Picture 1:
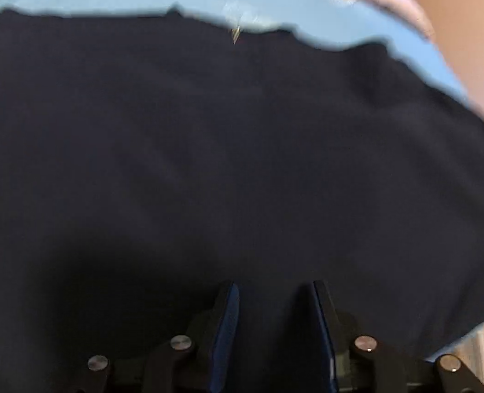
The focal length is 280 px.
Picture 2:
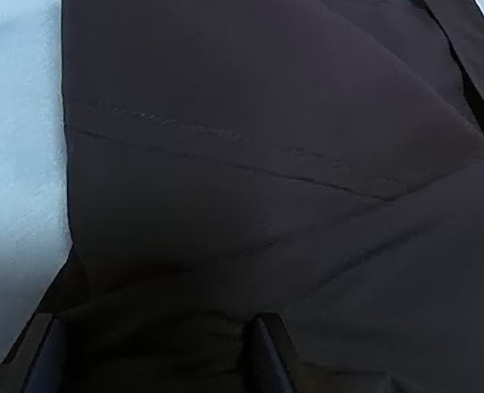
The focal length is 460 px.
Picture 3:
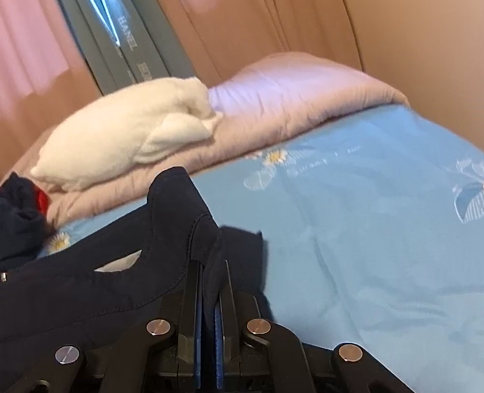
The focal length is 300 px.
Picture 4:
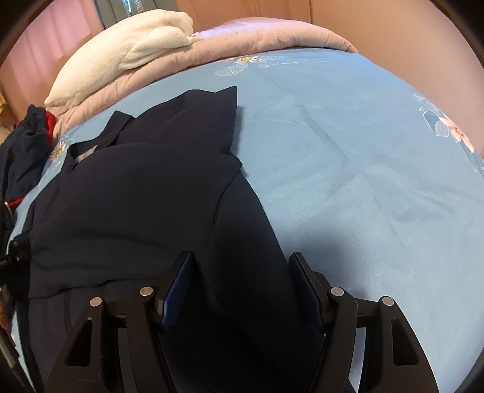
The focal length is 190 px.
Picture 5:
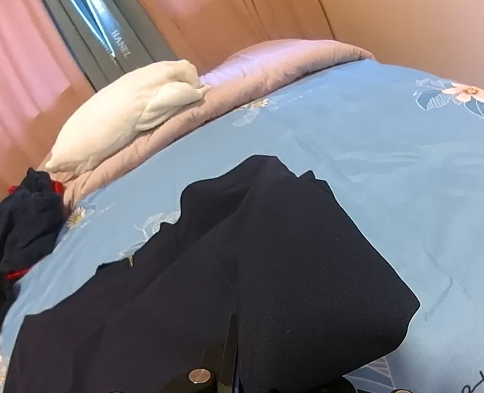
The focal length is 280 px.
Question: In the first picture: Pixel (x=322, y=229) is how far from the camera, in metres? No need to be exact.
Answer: About 0.14 meters.

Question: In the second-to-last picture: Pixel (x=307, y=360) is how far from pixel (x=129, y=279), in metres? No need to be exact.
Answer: About 0.13 meters.

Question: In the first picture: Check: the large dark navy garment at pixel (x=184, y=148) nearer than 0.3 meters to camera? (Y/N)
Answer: Y.

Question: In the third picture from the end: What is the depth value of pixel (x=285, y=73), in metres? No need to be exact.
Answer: About 0.92 meters.

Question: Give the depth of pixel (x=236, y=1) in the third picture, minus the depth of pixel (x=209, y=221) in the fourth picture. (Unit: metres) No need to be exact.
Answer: 1.02 meters.

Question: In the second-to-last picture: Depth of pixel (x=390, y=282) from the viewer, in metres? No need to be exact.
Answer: About 0.09 meters.

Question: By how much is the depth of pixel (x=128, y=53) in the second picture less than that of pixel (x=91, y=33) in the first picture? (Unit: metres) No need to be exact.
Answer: 0.07 meters.

